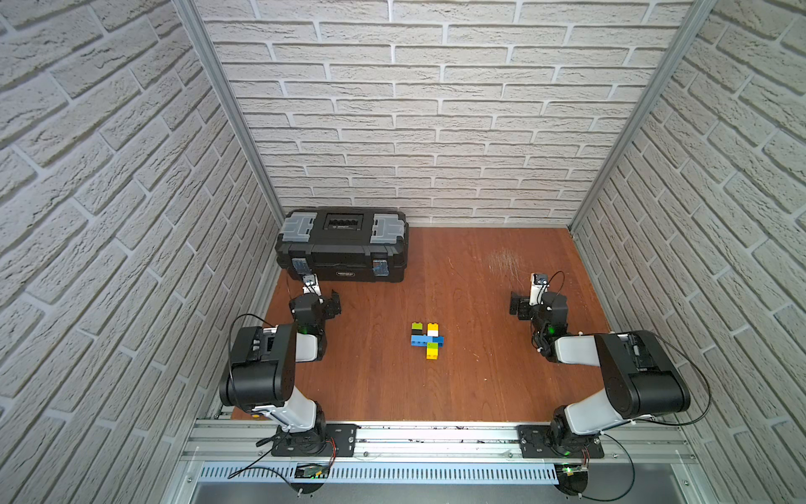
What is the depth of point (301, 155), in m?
1.028
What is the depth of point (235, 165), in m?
0.935
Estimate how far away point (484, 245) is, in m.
1.173
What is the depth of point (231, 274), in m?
0.917
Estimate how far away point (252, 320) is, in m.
1.021
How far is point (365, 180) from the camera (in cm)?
111.0
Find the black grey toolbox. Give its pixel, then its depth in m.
(313, 244), 0.921 m
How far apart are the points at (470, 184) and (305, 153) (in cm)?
59.1
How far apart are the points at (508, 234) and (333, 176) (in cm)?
70.5
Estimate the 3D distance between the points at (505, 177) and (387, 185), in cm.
43.1
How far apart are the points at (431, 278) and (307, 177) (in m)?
0.578
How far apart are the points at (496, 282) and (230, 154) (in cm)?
93.8
